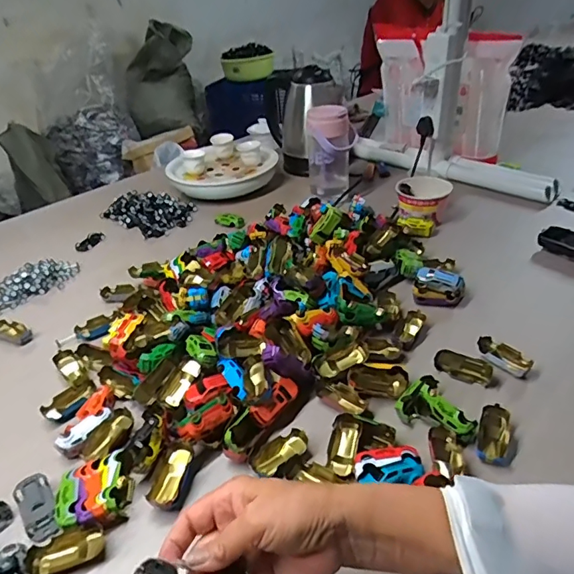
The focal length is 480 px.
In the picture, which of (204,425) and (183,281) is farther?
(183,281)

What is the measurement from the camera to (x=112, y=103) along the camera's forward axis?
2333mm

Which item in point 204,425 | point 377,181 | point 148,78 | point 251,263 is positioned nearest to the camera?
point 204,425

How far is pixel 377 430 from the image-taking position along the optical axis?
1.623 feet

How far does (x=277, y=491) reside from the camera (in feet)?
1.121

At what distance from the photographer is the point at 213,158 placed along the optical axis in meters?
1.129

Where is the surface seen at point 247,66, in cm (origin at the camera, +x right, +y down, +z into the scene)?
(-18.0, -101.4, 218.9)

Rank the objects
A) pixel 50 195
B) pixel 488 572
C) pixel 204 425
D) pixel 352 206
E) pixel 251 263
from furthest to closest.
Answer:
1. pixel 50 195
2. pixel 352 206
3. pixel 251 263
4. pixel 204 425
5. pixel 488 572

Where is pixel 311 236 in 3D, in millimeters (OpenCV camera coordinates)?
(39, -81, 762)

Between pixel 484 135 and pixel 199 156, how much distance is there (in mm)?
610

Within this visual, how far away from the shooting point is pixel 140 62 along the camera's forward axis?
239.1 cm

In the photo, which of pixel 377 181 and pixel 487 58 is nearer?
pixel 487 58

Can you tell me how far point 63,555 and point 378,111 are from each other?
113.1cm

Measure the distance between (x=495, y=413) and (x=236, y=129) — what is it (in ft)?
7.555

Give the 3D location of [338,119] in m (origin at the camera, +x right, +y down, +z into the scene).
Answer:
(0.096, -0.312, 0.885)

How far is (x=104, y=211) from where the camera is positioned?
1017 mm

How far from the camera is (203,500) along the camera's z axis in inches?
14.22

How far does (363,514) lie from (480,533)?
0.079 m

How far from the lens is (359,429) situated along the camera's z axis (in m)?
0.499

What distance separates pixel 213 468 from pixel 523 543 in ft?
0.938

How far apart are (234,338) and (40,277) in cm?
41.9

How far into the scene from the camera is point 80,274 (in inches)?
32.91

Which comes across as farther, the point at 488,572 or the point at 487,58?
the point at 487,58
